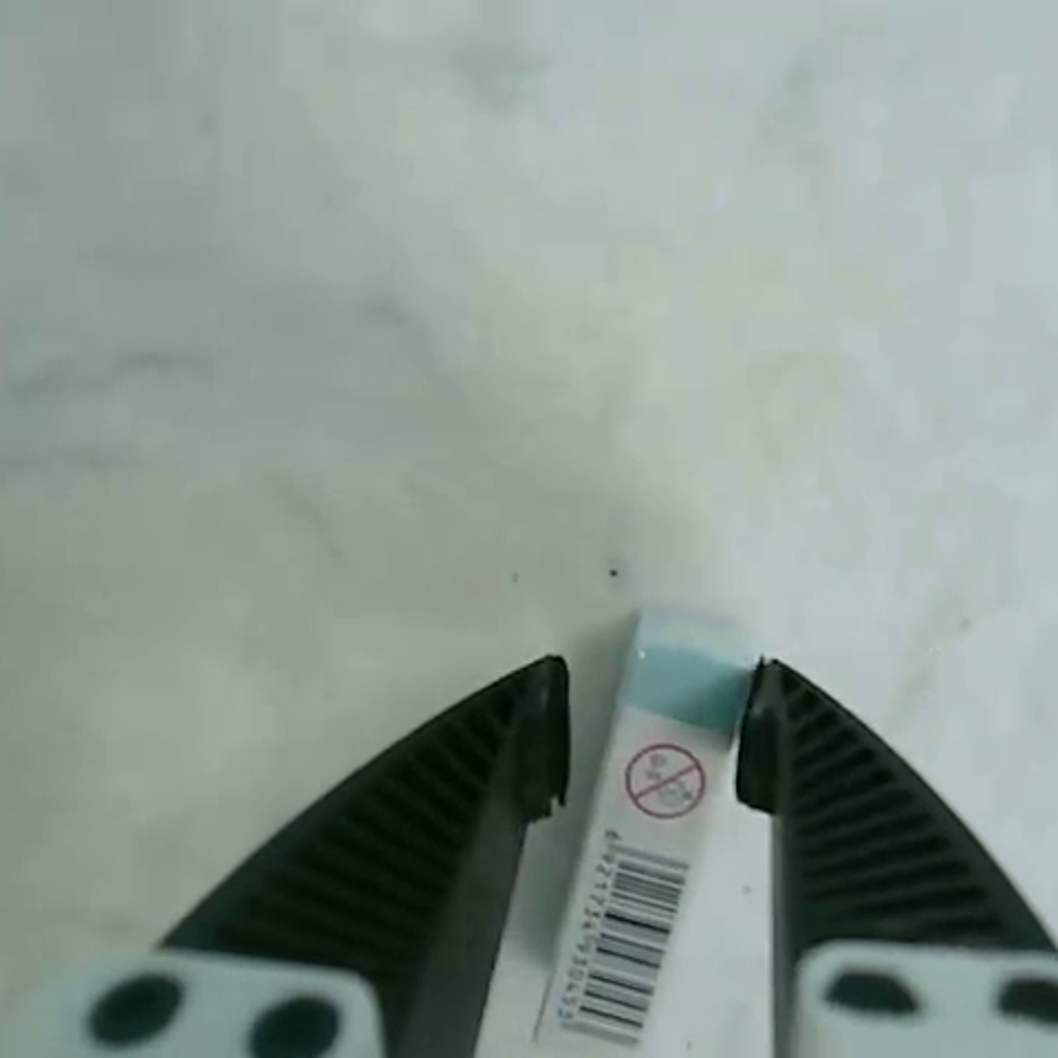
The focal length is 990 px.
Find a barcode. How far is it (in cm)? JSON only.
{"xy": [638, 891], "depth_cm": 13.3}
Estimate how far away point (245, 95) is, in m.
0.147
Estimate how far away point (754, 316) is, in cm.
14.7
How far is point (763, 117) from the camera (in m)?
0.142
